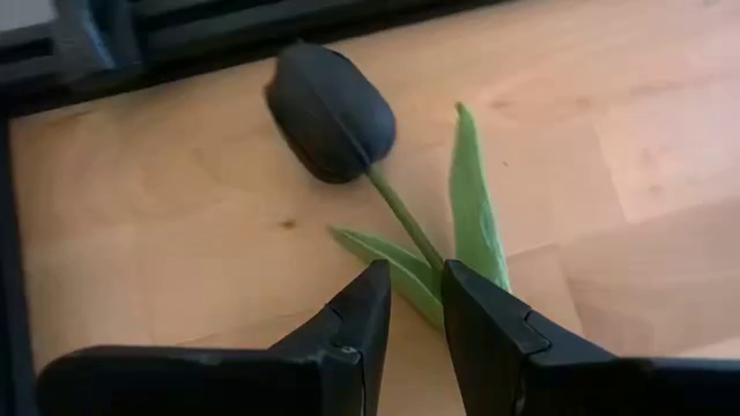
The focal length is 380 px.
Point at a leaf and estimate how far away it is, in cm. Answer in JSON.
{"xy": [479, 249], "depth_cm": 12.7}
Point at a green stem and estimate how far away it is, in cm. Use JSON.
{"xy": [376, 177], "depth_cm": 13.1}
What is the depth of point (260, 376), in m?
0.04
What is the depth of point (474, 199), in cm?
13.3
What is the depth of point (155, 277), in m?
0.14
